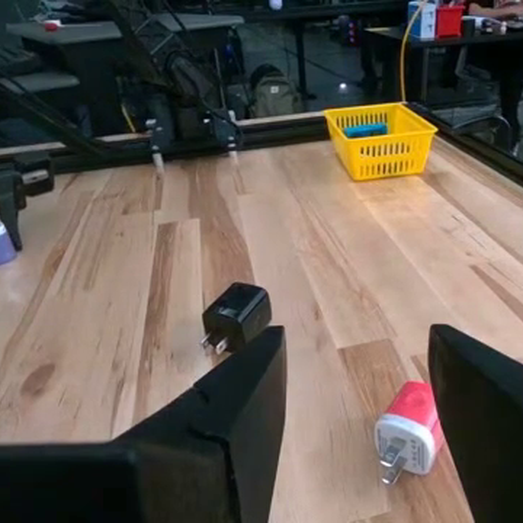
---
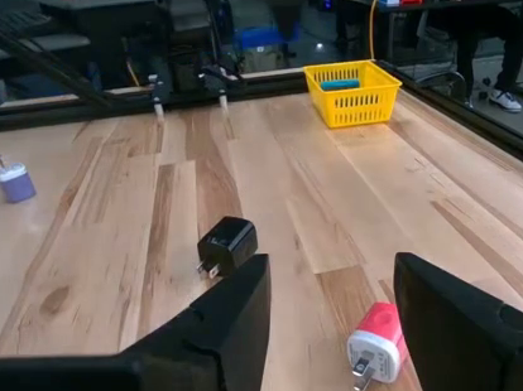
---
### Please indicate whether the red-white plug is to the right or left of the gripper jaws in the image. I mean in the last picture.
Right.

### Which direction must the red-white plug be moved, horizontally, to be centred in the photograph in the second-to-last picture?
Left.

